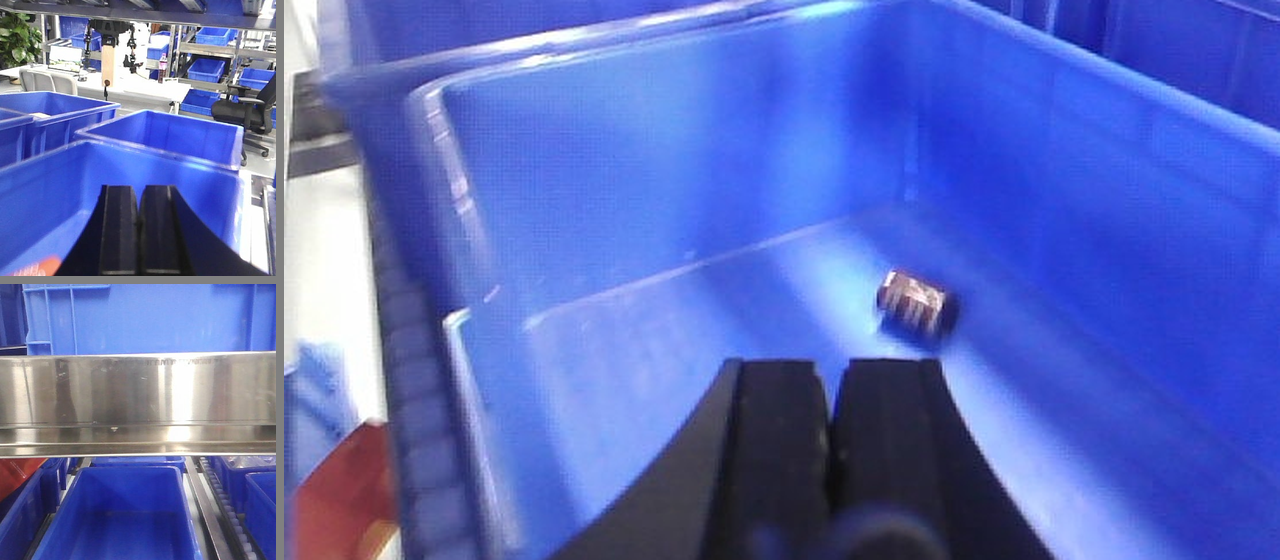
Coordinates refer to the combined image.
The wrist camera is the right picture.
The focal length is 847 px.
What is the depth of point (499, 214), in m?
0.484
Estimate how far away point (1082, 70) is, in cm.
45.2
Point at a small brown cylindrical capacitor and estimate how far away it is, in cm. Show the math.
Location: (915, 306)
Edge pixels: (880, 286), (954, 323)
Size in the image = √((954 − 880)² + (323 − 286)²) = 83 px
True size ≈ 4.8 cm
Distance = focal length × true size / size in the image = 847 × 4.8 / 83 = 49.0 cm
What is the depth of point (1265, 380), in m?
0.398
